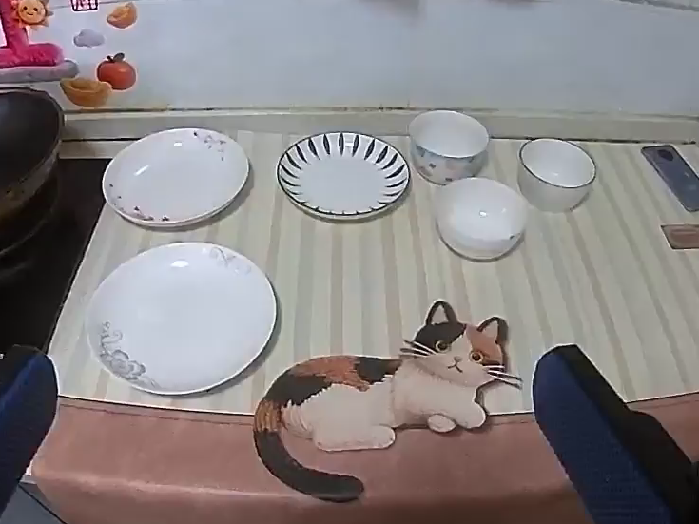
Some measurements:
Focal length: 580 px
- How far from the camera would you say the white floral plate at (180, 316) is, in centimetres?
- 64.5 cm.
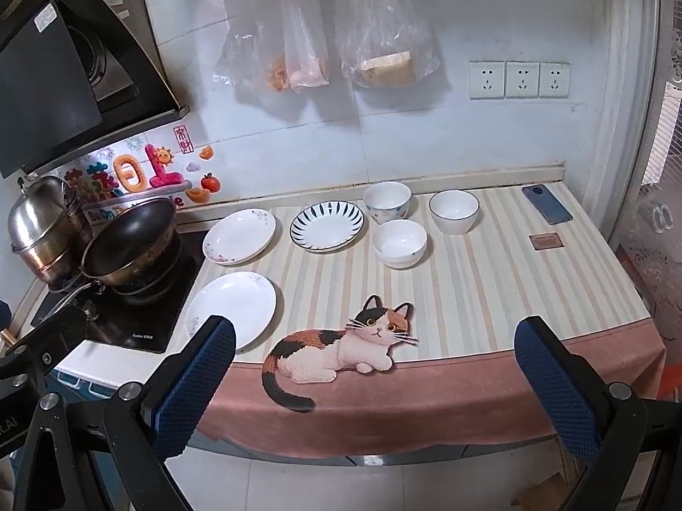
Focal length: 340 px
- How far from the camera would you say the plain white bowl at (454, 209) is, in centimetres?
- 76.6 cm.
